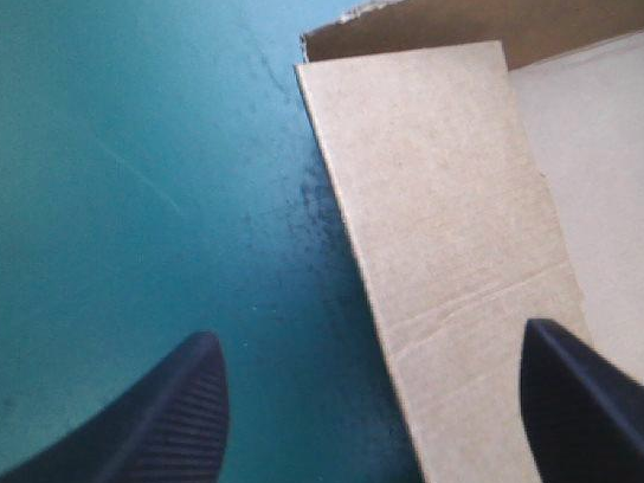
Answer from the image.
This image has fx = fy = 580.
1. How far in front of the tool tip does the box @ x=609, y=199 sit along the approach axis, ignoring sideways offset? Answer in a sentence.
The fingertips would come level with the box @ x=609, y=199 after a forward move of 0.185 meters.
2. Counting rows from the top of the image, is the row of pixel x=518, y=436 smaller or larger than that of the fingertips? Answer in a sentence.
The row number is larger for pixel x=518, y=436.
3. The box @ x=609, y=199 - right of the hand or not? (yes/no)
yes
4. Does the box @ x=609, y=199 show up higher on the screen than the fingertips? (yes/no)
Yes.
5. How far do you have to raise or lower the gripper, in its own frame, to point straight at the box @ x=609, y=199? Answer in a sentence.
The TCP, moving up or down in the gripper's frame to center on the box @ x=609, y=199, needs to go 0.028 meters down.
